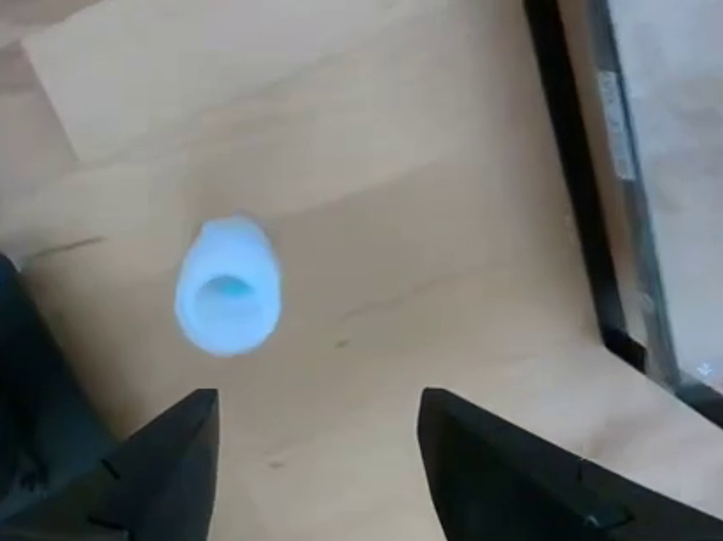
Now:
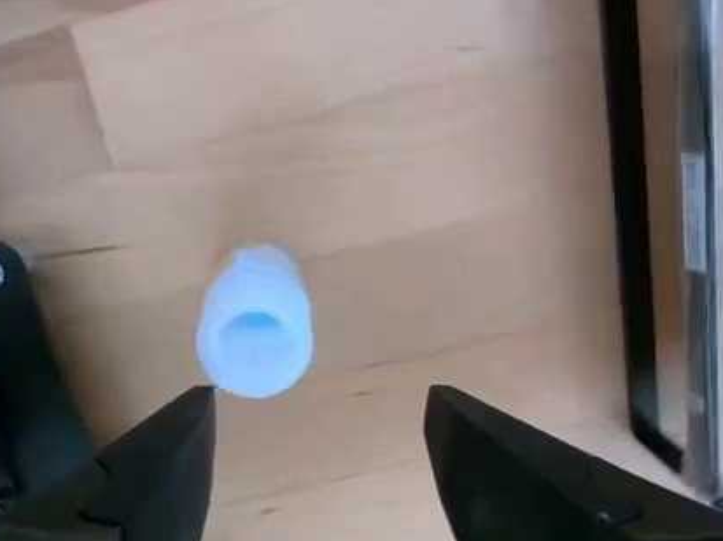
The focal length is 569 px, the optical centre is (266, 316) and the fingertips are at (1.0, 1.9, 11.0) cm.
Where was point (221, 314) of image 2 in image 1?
[194, 283]
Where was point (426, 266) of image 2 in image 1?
[388, 215]
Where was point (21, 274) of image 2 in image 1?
[13, 275]
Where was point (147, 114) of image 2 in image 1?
[106, 112]
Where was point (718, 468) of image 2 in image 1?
[676, 360]
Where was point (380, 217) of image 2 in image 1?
[338, 175]
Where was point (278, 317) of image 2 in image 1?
[246, 280]
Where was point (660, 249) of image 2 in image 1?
[602, 166]
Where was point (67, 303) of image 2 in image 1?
[59, 296]
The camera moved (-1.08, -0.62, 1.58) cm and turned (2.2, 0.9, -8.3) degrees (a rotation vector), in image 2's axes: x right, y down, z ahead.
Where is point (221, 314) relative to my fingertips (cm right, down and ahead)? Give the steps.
In image 1: (194, 283)
Lens distortion: small
With the camera's turn undone = (194, 283) rotated by (-2.2, -0.9, 8.3) degrees = (189, 294)
Shift in x = 189 - 221 = -32 px
Pixels from centre = 189 - 266 = -77 px
Depth = (focal length × move right - pixels from centre × move ahead) / shift = (569 × (-1.08) - (-77) × 1.58) / (-32) = (-614.52 - (-121.66)) / (-32) = -492.86 / (-32) = 15.4 cm
Right of the camera = (x - centre x) × depth / focal length = (221 - 266) × 15.4 / 569 = -1.2 cm
Down from the camera = (y - centre y) × depth / focal length = (314 - 316) × 15.4 / 569 = -0.1 cm
Offset = (right, down, depth) - fingertips = (-1.2, -0.1, 15.4) - (1.0, 1.9, 11.0) = (-2.2, -2.0, 4.4) cm
Between the fingers? no
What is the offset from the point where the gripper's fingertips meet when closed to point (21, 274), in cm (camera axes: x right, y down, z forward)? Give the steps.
In image 1: (13, 275)
Lens distortion: small
With the camera's turn undone = (13, 275) rotated by (-2.2, -0.9, 8.3) degrees = (10, 260)
Shift in y = 260 - 274 = -14 px
Pixels from centre = 260 - 316 = -56 px
Depth = (focal length × move down - pixels from centre × move ahead) / shift = (569 × (-0.62) - (-56) × 1.58) / (-14) = (-352.78 - (-88.48)) / (-14) = -264.3 / (-14) = 18.9 cm
Right of the camera = (x - centre x) × depth / focal length = (21 - 266) × 18.9 / 569 = -8.1 cm
Down from the camera = (y - centre y) × depth / focal length = (274 - 316) × 18.9 / 569 = -1.4 cm
Offset = (right, down, depth) - fingertips = (-8.1, -1.4, 18.9) - (1.0, 1.9, 11.0) = (-9.1, -3.3, 7.9) cm
Between the fingers? no
